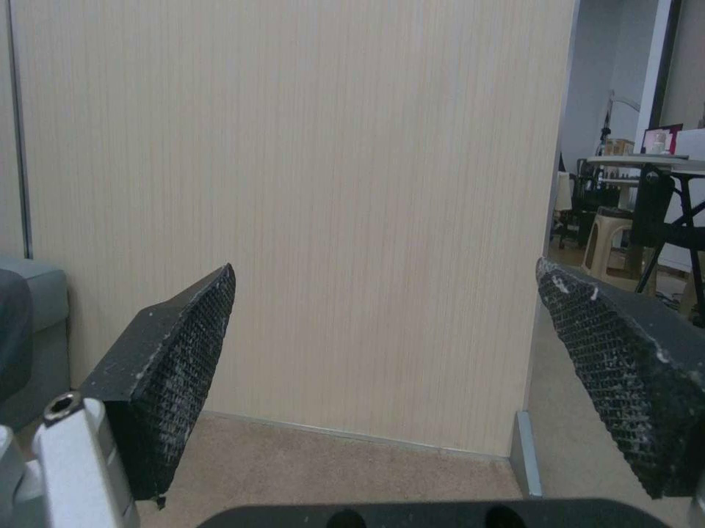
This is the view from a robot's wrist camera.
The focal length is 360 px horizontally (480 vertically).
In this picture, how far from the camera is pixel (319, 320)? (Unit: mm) 864
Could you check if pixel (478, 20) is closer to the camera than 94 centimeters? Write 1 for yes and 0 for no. 1
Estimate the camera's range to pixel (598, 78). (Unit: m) 4.78
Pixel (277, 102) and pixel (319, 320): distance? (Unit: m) 0.39
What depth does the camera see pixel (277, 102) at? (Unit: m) 0.79
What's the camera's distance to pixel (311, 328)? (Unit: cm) 87
